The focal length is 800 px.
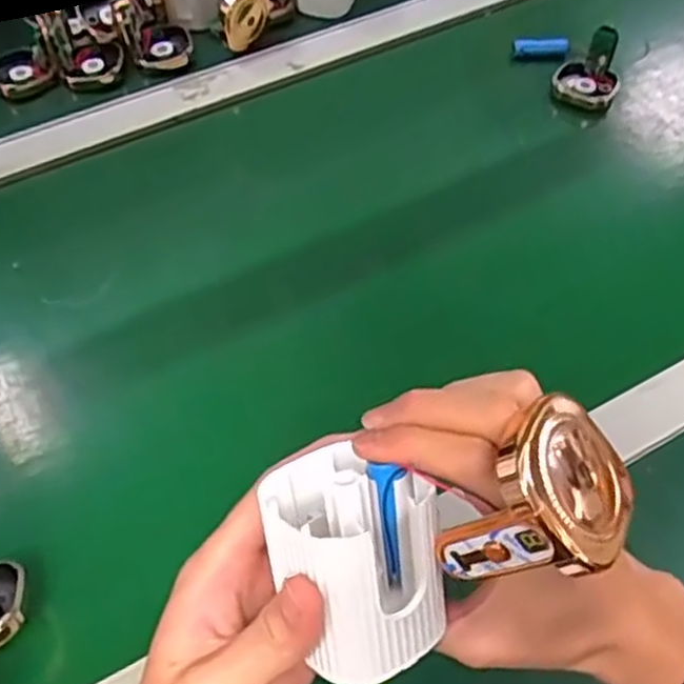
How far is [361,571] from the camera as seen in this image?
0.826 feet

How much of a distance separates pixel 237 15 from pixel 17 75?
202 mm

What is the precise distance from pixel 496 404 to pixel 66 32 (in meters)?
0.633

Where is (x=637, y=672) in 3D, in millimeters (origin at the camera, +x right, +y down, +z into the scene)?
(114, 128, 305)

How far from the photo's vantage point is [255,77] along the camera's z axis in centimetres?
74.2

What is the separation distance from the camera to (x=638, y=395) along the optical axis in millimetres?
546

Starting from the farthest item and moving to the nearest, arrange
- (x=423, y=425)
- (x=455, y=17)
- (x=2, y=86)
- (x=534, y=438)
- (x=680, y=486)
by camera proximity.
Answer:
(x=455, y=17) → (x=2, y=86) → (x=680, y=486) → (x=423, y=425) → (x=534, y=438)

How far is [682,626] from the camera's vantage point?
317 mm

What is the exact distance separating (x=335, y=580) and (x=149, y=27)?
0.638 metres

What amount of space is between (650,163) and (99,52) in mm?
520

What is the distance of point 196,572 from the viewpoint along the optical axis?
28.2cm

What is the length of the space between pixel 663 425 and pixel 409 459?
32.4 cm

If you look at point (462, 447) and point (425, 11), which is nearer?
point (462, 447)

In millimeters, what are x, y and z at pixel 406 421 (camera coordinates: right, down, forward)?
(22, 28, 276)

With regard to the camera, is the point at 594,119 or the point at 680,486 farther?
the point at 594,119

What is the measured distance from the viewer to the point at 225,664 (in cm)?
25.6

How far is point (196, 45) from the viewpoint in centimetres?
75.0

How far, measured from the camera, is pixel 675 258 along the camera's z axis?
0.774 m

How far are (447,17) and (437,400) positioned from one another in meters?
0.649

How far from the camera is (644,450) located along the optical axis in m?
0.522

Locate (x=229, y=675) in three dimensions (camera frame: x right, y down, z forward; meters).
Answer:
(-0.036, 0.107, 0.256)

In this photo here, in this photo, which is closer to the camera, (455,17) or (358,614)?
(358,614)

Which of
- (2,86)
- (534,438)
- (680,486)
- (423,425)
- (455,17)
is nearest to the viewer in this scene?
(534,438)
